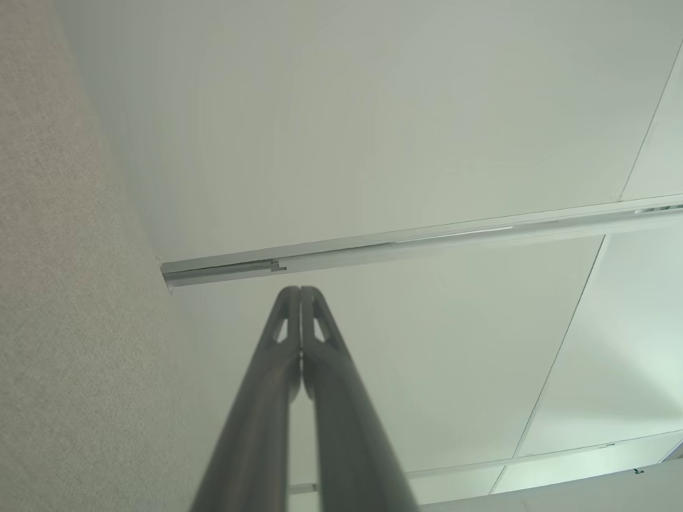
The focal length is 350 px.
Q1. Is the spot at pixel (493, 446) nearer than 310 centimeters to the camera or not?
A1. Yes

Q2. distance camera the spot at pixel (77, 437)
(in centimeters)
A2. 19.6

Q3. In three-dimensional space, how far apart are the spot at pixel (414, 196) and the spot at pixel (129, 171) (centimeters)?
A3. 53.3

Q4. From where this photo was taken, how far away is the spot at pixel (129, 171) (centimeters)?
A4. 57.4

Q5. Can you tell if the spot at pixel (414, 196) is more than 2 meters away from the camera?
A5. No

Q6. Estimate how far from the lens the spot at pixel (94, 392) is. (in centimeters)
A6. 22.1

